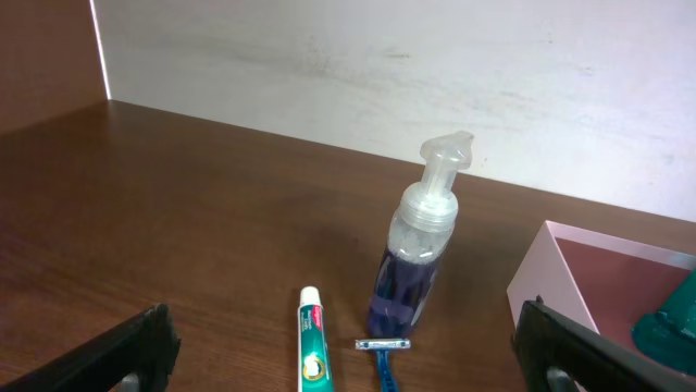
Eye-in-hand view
Measure the sideways offset of the blue-handled razor at [381, 346] from the jaws. Right by 1.1 in.
Sideways adjustment for the toothpaste tube at [315, 358]? Left by 0.9 in.
how far forward must the claw go to be level with the toothpaste tube at [315, 358] About 4.2 in.
How far does the TCP still need to travel forward to reach the level of the blue-handled razor at [381, 346]? About 5.2 in.
